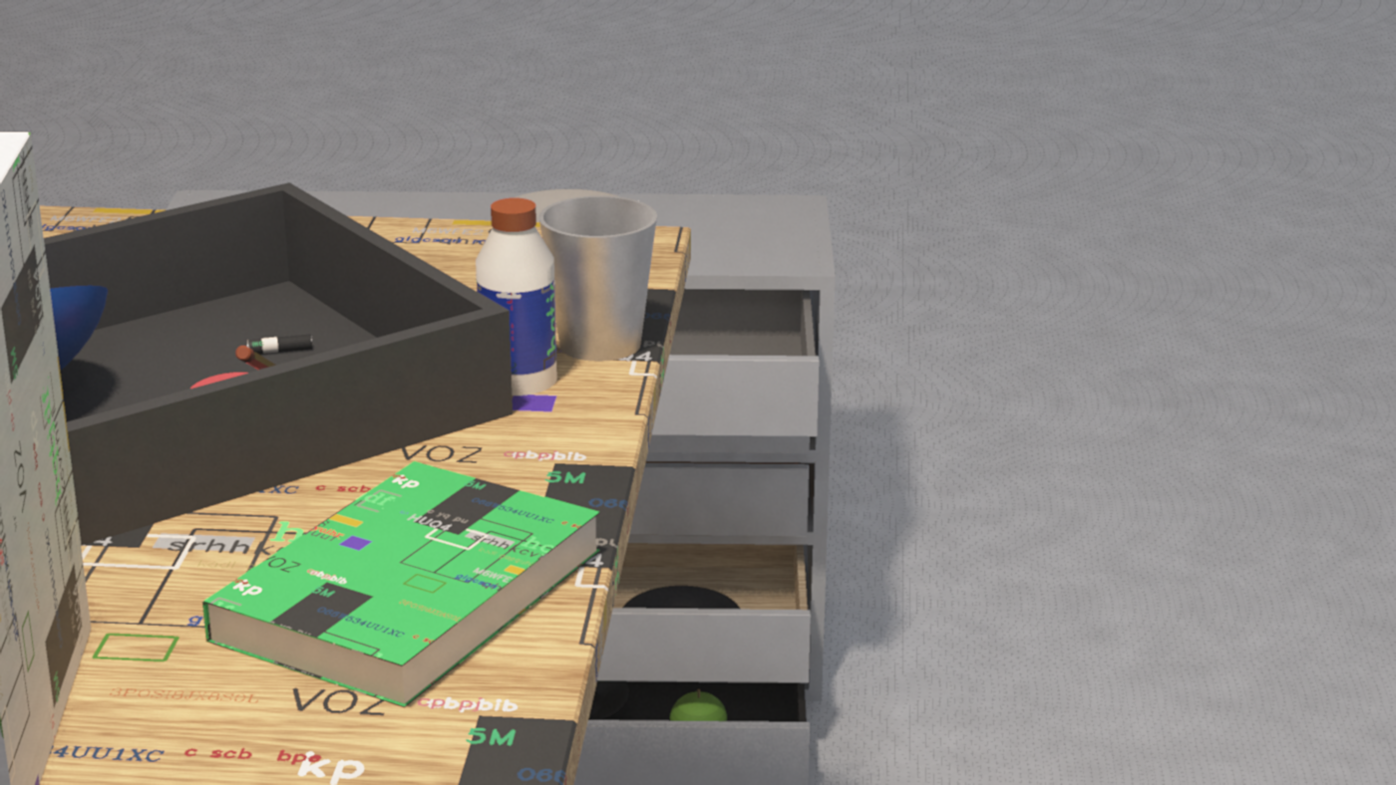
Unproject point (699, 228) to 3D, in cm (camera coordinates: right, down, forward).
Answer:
(0.2, -18.9, 269.8)

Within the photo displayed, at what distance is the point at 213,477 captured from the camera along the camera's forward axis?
55.98 inches

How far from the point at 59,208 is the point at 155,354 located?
324mm

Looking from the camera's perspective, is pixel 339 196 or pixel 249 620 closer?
pixel 249 620

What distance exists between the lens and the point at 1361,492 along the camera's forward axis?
329.6 cm

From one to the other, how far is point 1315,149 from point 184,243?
336.5cm

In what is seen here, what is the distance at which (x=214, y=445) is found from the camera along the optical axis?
141.5cm

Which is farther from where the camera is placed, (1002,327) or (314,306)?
(1002,327)

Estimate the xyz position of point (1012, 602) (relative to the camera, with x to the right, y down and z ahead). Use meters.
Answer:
(0.405, 0.270, 3.014)

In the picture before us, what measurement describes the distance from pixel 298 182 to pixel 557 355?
2.89 metres

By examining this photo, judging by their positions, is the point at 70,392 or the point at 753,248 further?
the point at 753,248

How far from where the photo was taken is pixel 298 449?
4.766 feet

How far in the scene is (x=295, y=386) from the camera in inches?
56.50

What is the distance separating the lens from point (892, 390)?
11.808 ft

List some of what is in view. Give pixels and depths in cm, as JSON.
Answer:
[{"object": "battery", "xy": [280, 344], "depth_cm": 162.4}, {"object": "book", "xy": [402, 582], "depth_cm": 129.2}]

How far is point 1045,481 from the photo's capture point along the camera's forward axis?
3.32 metres

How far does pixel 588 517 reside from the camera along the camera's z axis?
4.466 ft

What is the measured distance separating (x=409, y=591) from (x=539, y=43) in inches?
160.79
